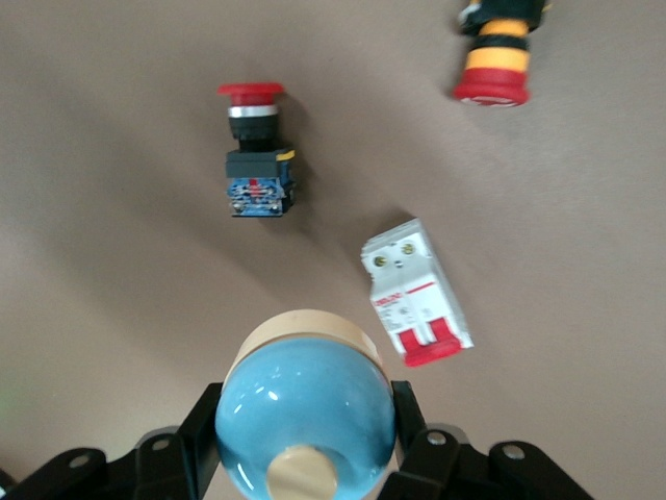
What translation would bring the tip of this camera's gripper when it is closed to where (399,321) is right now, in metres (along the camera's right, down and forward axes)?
(0.044, -0.023, 0.047)

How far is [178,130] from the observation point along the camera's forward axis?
0.266 meters

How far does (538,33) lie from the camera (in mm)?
215

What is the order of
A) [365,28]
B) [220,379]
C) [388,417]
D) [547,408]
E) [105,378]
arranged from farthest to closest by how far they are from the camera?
[105,378]
[220,379]
[547,408]
[365,28]
[388,417]

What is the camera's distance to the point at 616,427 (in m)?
0.278

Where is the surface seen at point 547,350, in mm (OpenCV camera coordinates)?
(143, 67, 269)

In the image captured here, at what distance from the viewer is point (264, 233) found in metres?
0.279

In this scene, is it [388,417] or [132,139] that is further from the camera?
[132,139]

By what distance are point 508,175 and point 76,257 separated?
319 mm

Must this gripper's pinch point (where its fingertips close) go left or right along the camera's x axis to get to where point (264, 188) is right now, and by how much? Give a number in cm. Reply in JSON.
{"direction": "left", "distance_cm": 3.1}

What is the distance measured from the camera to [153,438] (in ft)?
0.371

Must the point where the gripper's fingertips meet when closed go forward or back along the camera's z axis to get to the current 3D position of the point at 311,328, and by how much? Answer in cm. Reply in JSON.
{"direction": "back", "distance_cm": 2.7}

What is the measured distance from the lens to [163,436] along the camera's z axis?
0.374 feet

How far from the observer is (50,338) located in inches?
13.54

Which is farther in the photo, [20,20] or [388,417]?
[20,20]

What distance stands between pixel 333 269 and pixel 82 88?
0.208 m

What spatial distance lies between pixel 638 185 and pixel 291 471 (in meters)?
0.241

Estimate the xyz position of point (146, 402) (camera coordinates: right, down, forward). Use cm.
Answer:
(-16.5, 13.1, 34.8)

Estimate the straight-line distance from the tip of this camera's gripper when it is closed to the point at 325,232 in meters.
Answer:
0.130

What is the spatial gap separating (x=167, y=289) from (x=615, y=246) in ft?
1.007

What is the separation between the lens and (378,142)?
9.73 inches

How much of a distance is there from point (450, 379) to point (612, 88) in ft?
0.678

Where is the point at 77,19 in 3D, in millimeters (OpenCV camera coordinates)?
(-164, -148, 254)

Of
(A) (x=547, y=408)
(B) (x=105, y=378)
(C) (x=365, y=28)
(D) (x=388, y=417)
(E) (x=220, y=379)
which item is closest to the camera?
(D) (x=388, y=417)

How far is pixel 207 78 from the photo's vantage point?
25.2cm

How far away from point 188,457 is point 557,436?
277 mm

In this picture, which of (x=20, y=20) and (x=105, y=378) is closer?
(x=20, y=20)
